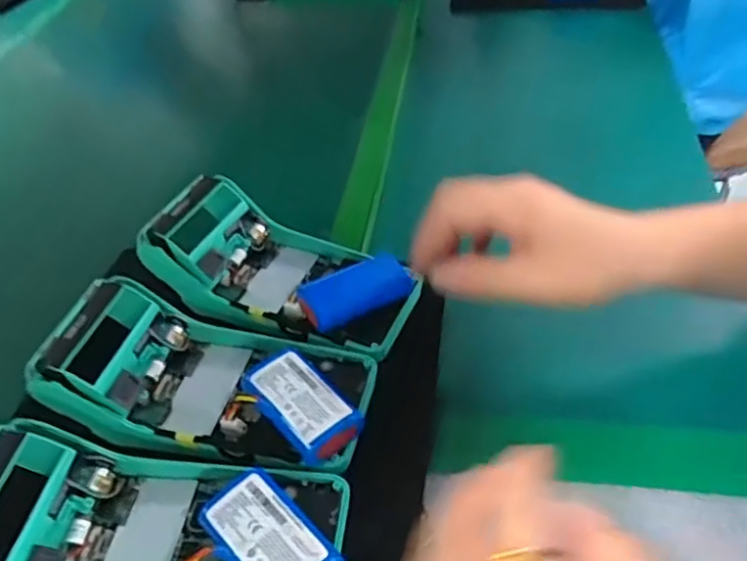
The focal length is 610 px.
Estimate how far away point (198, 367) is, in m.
0.311
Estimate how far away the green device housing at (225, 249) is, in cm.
38.9
